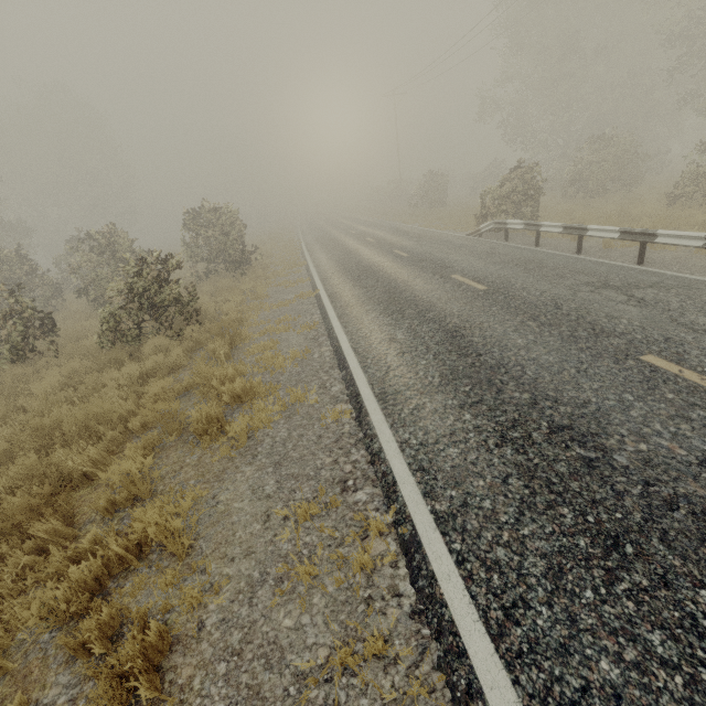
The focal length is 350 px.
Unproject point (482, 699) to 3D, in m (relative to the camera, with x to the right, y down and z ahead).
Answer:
(0.75, 2.02, 2.05)

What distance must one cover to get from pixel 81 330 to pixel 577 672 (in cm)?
1392

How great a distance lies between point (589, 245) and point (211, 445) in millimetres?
12780

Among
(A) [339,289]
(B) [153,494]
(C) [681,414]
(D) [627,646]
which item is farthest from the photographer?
(A) [339,289]

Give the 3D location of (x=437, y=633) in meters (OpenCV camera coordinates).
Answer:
(0.58, 1.94, 2.44)

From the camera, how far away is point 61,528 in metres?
3.95

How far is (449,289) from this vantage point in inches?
348

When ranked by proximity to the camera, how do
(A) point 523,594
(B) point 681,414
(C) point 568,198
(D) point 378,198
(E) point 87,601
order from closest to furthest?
(A) point 523,594 → (E) point 87,601 → (B) point 681,414 → (C) point 568,198 → (D) point 378,198

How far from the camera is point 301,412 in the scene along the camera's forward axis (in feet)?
17.8

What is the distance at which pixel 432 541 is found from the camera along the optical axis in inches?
117

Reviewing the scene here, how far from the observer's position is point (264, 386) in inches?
252

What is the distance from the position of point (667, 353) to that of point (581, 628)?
404 cm

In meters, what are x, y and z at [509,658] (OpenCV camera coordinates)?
(0.96, 1.88, 2.18)

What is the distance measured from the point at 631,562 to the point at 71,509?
600cm

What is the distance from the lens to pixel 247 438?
16.5ft

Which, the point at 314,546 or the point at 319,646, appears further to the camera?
the point at 314,546

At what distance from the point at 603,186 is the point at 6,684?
81.5 feet

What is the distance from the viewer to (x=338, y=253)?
57.7 ft

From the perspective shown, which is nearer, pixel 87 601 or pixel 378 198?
pixel 87 601

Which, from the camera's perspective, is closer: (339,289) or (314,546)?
(314,546)

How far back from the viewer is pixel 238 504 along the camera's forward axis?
3.92 meters

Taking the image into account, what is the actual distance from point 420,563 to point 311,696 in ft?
3.71

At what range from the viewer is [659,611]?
2.21m
